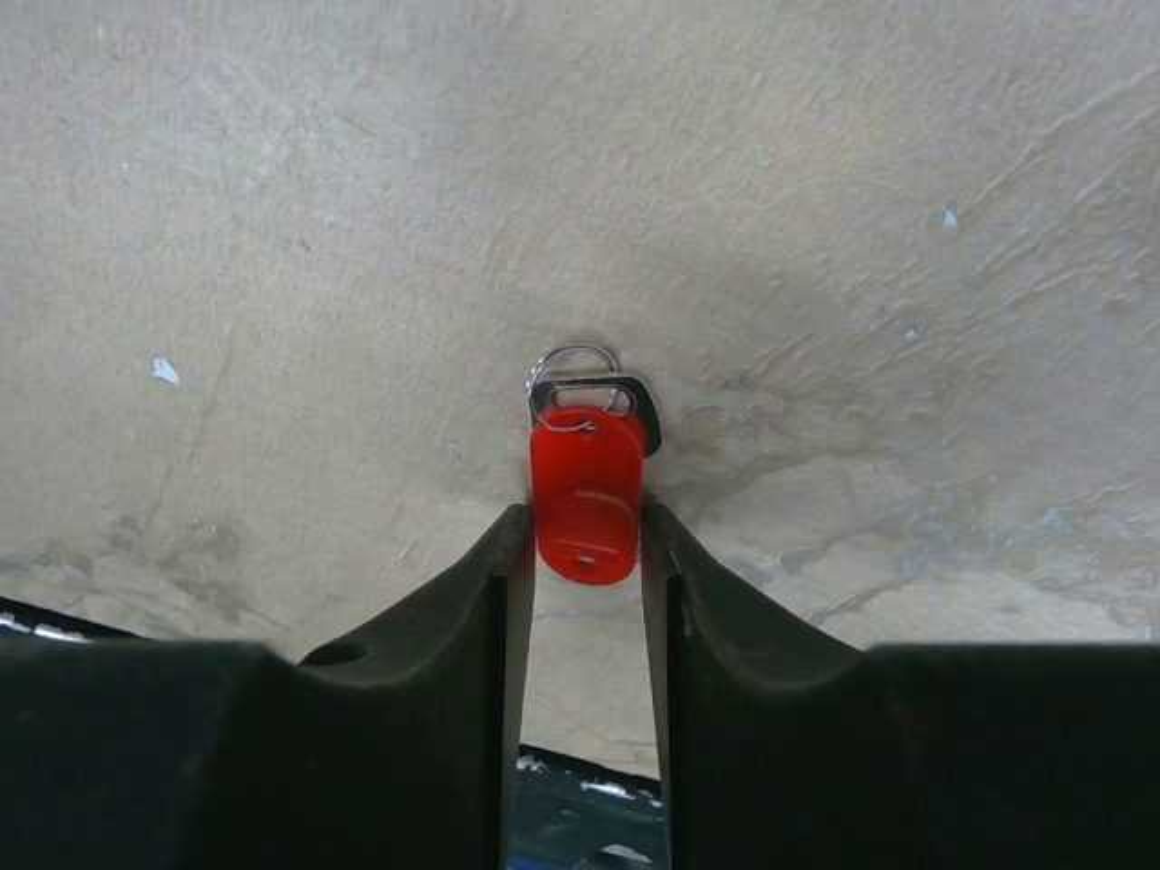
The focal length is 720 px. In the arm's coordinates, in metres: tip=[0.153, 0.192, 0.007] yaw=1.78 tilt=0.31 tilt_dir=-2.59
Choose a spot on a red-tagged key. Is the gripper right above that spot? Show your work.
Red-tagged key: pixel (588, 483)
Going straight down, the gripper lands at: (586, 519)
Offset right in the image ≈ 0.002 m
Offset up in the image ≈ 0.013 m
Image right, in the arm's axes = (cos(yaw), sin(yaw)) = (cos(1.78), sin(1.78)) = (-0.208, 0.978)
Image up, in the arm's axes = (-sin(yaw), cos(yaw)) = (-0.978, -0.208)
Move = offset right · image right + offset up · image up = 0.002 · (-0.208, 0.978) + 0.013 · (-0.978, -0.208) = (-0.013, -0.001) m
Target = tip + move = (0.153, 0.192) + (-0.013, -0.001) = (0.140, 0.191) m
Distance to move = √((-0.013)² + (-0.001)²) = 0.013 m
Lined up (within 0.02 m)? 0.013 < 0.02, so yes
